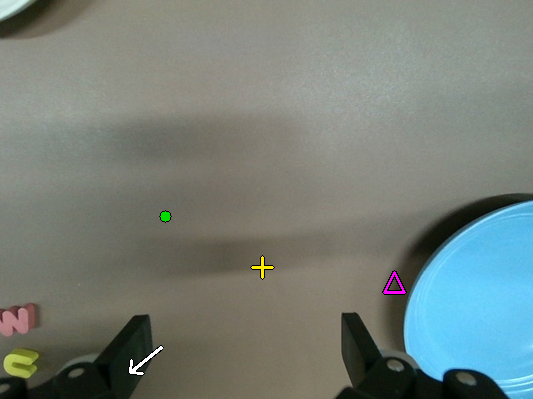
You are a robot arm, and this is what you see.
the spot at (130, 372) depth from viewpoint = 12.6 centimeters
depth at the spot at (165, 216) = 25.5 centimeters
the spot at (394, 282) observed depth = 26.7 centimeters
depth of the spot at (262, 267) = 26.5 centimeters
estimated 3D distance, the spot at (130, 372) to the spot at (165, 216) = 14.3 centimeters
